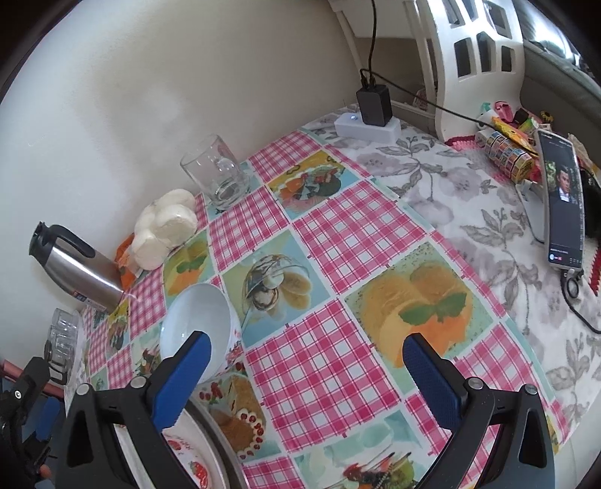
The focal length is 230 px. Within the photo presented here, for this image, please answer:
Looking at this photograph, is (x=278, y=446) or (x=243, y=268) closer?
(x=278, y=446)

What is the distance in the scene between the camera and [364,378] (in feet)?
0.62

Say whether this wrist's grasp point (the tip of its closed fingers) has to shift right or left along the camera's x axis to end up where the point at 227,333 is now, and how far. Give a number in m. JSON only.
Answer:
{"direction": "left", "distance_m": 0.081}

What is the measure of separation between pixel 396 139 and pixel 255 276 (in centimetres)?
31.1

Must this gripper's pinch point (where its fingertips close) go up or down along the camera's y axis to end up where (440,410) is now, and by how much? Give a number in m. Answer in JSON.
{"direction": "down", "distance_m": 0.019}

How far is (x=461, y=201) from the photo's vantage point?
0.23 meters

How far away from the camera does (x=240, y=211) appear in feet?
1.21

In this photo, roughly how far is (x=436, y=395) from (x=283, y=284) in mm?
214

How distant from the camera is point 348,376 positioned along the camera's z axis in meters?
0.20

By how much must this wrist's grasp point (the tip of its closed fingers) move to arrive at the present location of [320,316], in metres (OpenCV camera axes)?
(0.015, 0.016, 0.104)

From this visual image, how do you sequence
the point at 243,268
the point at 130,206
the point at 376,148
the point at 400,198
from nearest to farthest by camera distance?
the point at 400,198 < the point at 243,268 < the point at 376,148 < the point at 130,206

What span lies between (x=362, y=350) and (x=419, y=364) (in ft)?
0.39

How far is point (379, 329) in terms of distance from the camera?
8.10 inches

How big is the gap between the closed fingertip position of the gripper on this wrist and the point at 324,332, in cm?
10.1

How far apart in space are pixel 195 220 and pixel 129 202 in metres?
0.24

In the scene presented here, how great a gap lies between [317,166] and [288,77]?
0.844 feet

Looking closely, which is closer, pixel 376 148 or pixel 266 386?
pixel 266 386

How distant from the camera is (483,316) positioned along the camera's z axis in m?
0.17

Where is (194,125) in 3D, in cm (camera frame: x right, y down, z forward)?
(-23.4, -29.6, 38.4)

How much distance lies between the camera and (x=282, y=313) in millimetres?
251

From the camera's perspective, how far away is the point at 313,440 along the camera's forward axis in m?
0.17

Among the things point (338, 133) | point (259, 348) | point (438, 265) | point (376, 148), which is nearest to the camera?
point (438, 265)

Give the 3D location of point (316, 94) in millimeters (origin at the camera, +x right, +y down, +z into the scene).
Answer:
(26, -397, 432)

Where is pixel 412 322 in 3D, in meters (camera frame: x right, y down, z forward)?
(0.102, 0.054, 0.197)

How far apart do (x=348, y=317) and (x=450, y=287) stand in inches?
4.33

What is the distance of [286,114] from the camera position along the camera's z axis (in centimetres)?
44.6

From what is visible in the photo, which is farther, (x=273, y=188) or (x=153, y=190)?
(x=153, y=190)
